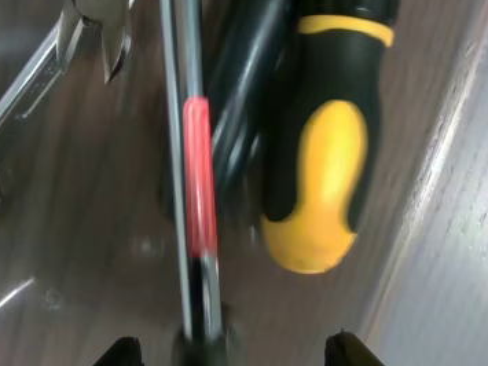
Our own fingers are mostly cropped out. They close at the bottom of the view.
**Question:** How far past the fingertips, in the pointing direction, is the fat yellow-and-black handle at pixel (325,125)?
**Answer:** The along-axis distance from the fingertips to the fat yellow-and-black handle at pixel (325,125) works out to 3.1 centimeters.

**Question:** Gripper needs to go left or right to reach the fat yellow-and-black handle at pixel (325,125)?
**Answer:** Compared with the jaws, the fat yellow-and-black handle at pixel (325,125) is off to the right.

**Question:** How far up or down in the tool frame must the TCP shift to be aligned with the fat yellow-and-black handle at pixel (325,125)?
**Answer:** The TCP, moving up or down in the gripper frame to center on the fat yellow-and-black handle at pixel (325,125), needs to go 4.1 centimeters up.

